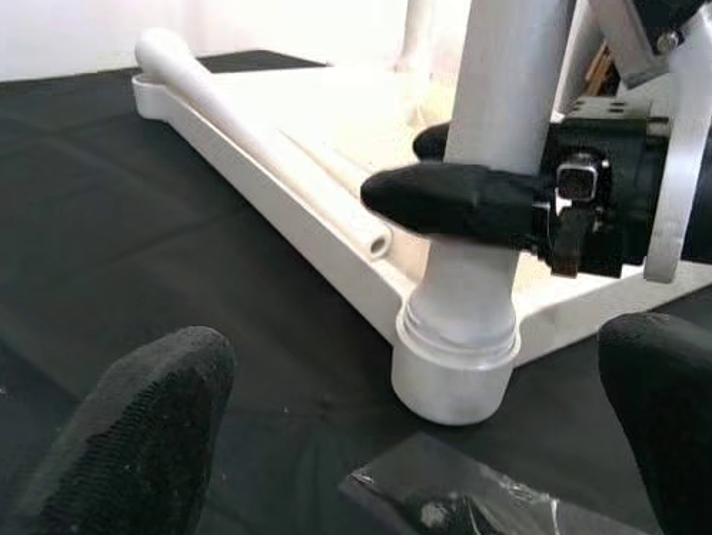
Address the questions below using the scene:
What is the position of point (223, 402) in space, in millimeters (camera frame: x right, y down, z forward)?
(-22, 23, 98)

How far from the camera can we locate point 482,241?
0.222 meters

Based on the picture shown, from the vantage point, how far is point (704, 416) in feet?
0.241

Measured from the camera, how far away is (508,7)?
0.196 meters

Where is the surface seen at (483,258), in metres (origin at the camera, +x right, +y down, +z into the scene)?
(0.051, -0.004, 0.234)

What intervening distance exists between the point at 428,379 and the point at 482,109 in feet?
0.383

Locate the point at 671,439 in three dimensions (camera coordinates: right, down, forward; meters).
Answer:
(0.044, 0.024, 0.079)

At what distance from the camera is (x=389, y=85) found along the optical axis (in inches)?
25.34

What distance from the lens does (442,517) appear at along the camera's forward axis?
0.733ft

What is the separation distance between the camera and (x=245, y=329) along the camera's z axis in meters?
0.312

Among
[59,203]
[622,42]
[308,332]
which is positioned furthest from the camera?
[59,203]

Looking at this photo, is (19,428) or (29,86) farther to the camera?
(29,86)

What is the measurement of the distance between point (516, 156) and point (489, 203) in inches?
0.88

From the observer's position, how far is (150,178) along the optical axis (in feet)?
1.510

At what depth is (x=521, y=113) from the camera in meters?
0.210

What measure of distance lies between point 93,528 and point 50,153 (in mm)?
499

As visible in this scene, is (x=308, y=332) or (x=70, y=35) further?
(x=70, y=35)

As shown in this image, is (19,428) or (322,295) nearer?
(19,428)

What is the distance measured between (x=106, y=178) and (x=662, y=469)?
45.3 cm

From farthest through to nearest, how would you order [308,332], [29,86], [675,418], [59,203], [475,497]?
[29,86] → [59,203] → [308,332] → [475,497] → [675,418]

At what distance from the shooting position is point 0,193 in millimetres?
423

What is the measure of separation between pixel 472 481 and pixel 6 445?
19.2cm

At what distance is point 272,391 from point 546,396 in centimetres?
13.4
